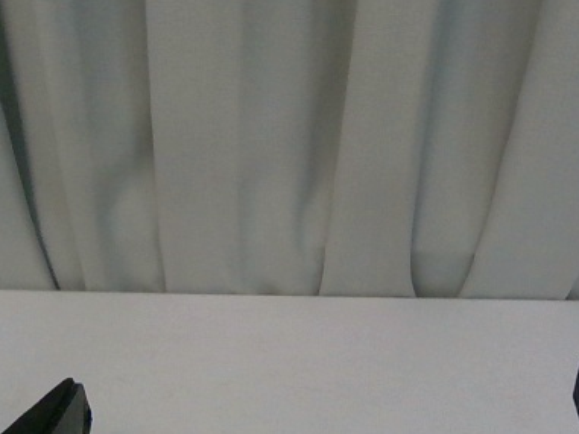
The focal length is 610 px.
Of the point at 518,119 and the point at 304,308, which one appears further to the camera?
the point at 304,308

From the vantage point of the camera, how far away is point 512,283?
0.55m

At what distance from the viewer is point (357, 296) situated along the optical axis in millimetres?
562

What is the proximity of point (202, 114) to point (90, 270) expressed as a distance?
20.2 cm

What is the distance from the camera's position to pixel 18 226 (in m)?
0.52

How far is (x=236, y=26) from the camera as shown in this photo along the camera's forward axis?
1.322 ft

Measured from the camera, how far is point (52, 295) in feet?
1.83

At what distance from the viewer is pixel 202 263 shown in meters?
0.53

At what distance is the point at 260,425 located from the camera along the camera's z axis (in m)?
0.42

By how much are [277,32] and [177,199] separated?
0.509 feet

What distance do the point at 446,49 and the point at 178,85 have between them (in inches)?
7.43

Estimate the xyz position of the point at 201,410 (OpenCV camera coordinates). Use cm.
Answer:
(-6.5, 14.3, 43.5)

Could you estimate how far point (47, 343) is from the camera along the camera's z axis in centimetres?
49.5

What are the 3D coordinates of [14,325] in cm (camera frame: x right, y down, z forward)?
(-24.2, 9.6, 51.4)

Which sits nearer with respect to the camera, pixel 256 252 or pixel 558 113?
pixel 558 113

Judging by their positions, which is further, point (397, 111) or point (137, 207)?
point (137, 207)

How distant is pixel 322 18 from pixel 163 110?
5.07 inches

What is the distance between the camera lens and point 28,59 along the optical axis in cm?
44.6

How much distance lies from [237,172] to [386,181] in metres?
0.12

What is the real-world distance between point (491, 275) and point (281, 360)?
0.20m

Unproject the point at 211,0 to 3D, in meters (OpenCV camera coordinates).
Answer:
(-0.050, -0.139, 0.393)
